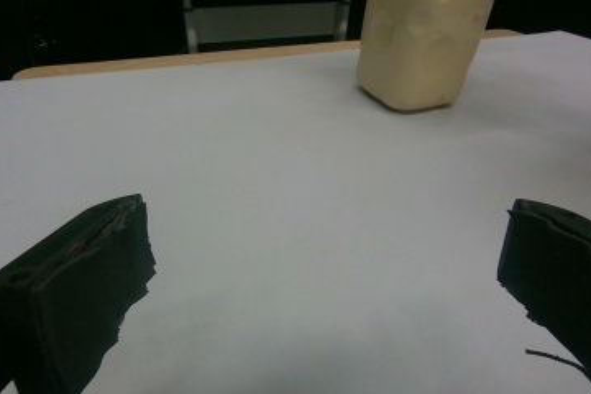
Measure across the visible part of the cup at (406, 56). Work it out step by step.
True size ≈ 9.8 cm
Endpoints: (360, 56), (473, 56)
Size in pixels = 473 - 360 = 113 px
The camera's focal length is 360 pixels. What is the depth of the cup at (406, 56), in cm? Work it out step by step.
Depth = focal length × true size / size in pixels = 360 × 9.8 / 113 = 31.2 cm
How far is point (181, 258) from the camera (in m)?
0.188
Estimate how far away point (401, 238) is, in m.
0.205
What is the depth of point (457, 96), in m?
0.335
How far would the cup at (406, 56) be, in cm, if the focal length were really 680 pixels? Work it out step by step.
Depth = focal length × true size / size in pixels = 680 × 9.8 / 113 = 59.0 cm
